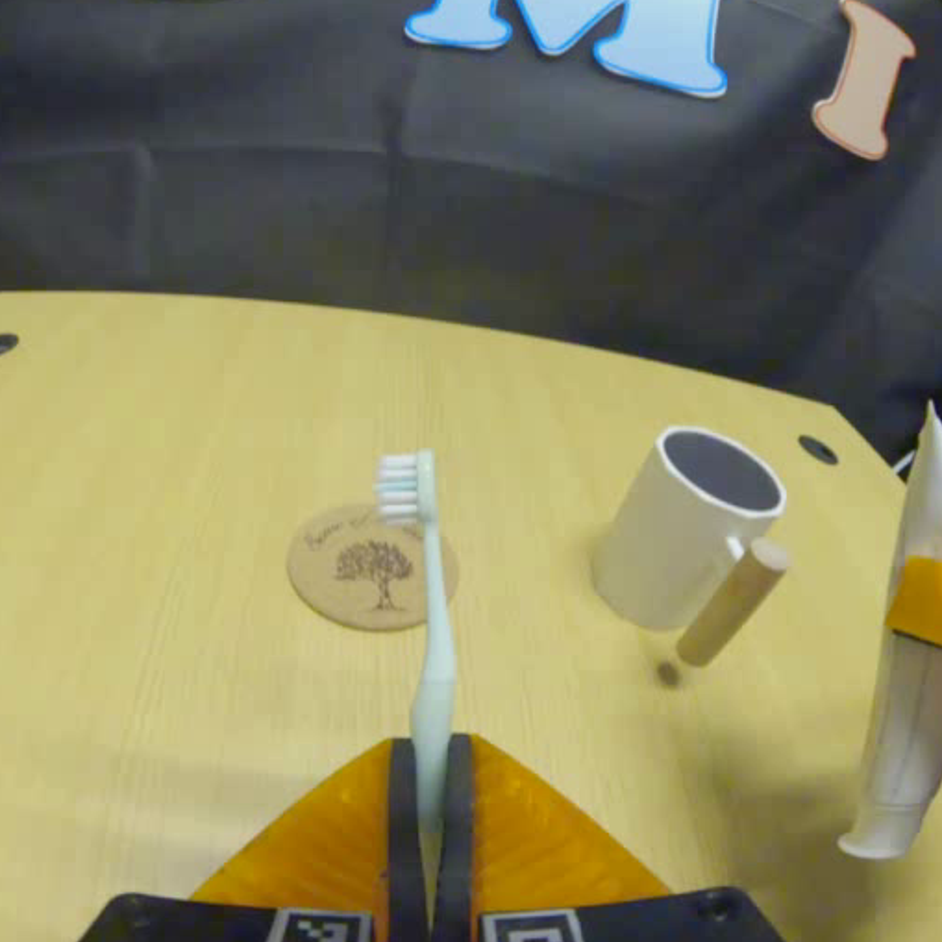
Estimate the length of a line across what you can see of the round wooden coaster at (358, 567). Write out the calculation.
Real span: about 7.7 cm
Opposite edges: (287, 567), (421, 567)
Span in pixels = 421 - 287 = 134 px
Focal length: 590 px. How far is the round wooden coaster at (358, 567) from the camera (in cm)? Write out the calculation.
Depth = focal length * real span / span in pixels = 590 * 7.7 / 134 = 33.9 cm
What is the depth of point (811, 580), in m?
0.415
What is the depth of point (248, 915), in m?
0.063
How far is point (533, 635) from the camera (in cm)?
32.1
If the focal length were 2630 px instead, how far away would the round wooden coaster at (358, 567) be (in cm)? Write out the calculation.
Depth = focal length * real span / span in pixels = 2630 * 7.7 / 134 = 151.1 cm
